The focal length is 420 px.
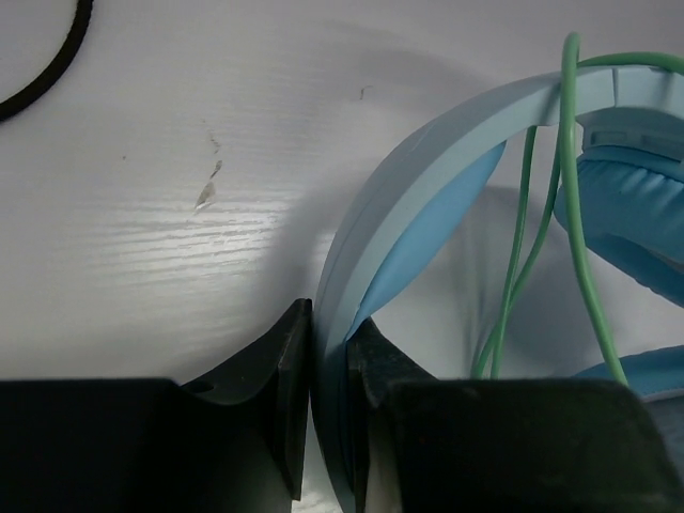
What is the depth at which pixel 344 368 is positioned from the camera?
110 mm

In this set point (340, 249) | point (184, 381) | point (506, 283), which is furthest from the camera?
point (506, 283)

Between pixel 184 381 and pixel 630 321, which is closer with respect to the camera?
pixel 184 381

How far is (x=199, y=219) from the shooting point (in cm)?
14.3

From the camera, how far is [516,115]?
0.324 feet

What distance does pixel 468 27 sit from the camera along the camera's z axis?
0.210 meters

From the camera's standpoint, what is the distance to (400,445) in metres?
0.031

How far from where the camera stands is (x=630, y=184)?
0.424ft

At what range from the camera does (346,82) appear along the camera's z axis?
0.573 ft

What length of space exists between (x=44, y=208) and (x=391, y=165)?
10.4 centimetres

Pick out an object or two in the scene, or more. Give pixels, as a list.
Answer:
- pale-green cable [571, 193]
- black cable [48, 70]

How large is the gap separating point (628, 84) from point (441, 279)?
102 mm

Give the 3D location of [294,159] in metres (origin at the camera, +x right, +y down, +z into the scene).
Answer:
(-0.019, -0.039, 0.161)

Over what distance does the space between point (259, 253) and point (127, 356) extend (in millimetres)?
53

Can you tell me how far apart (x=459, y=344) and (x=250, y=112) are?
0.129 m

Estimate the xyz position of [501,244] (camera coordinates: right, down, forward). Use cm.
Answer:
(7.6, -0.9, 20.3)

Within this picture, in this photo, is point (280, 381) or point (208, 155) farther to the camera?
point (208, 155)

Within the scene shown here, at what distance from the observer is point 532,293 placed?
8.17 inches
